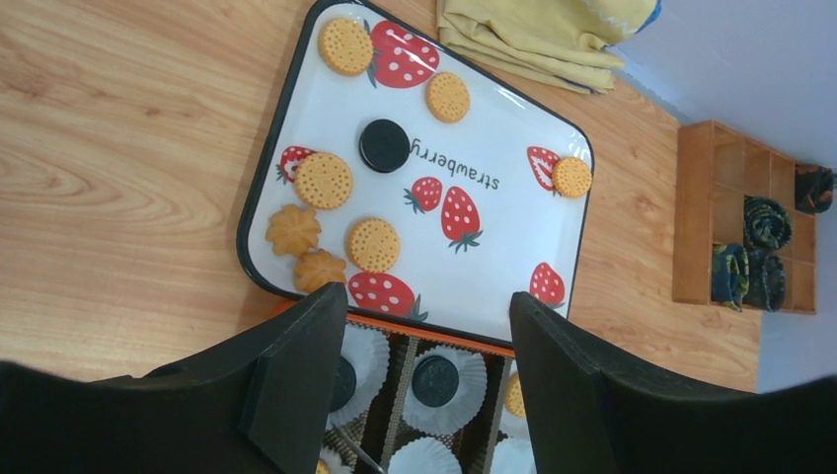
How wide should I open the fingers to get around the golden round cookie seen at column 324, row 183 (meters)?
roughly 0.047 meters

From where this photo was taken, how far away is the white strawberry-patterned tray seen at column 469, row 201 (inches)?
roughly 17.1 inches

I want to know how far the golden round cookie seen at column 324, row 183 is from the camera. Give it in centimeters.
roughly 35.1 centimeters

